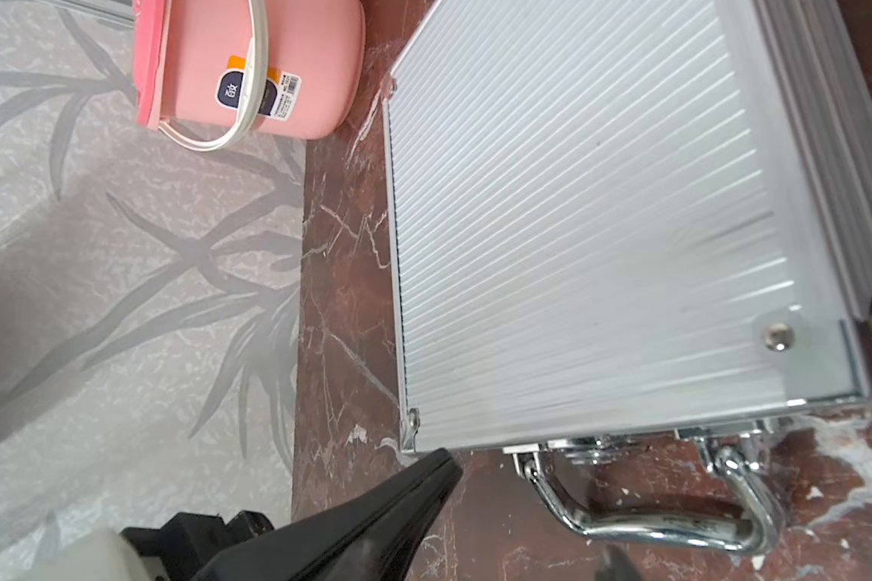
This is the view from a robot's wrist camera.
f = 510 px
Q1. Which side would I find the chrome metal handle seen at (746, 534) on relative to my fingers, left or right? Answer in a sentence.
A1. I'd say right.

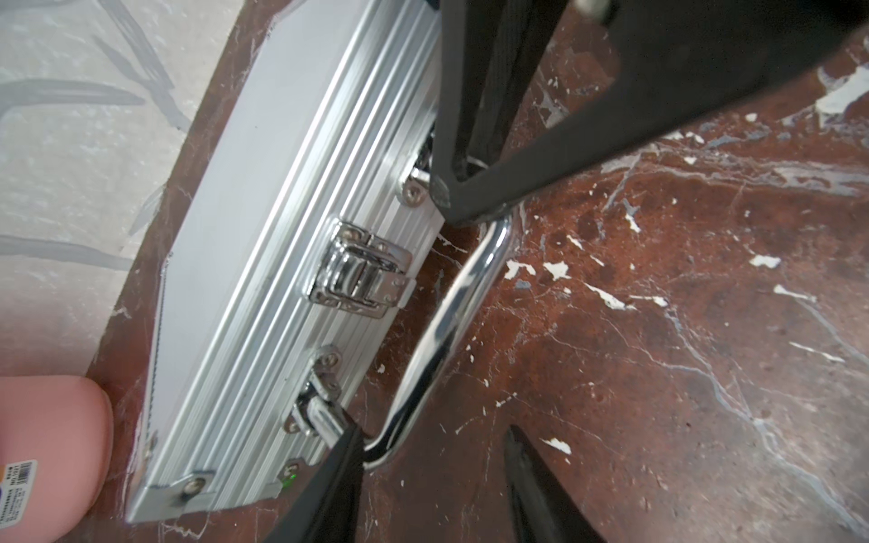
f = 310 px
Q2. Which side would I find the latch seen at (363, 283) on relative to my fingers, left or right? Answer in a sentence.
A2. I'd say left.

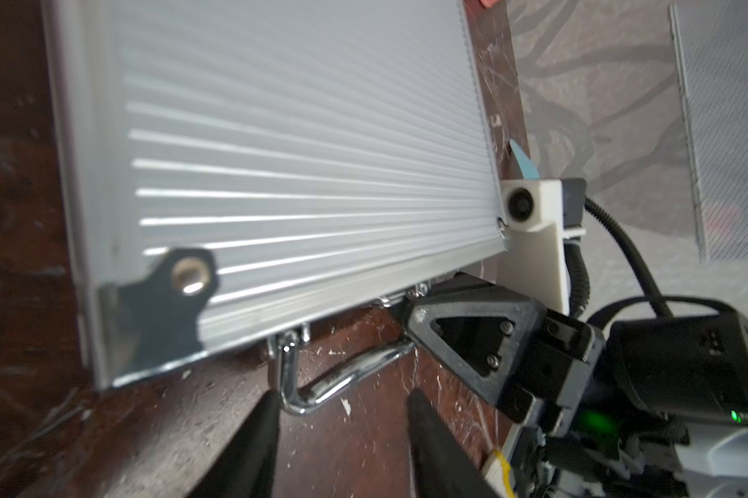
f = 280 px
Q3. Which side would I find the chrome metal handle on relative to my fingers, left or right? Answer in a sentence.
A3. I'd say left.

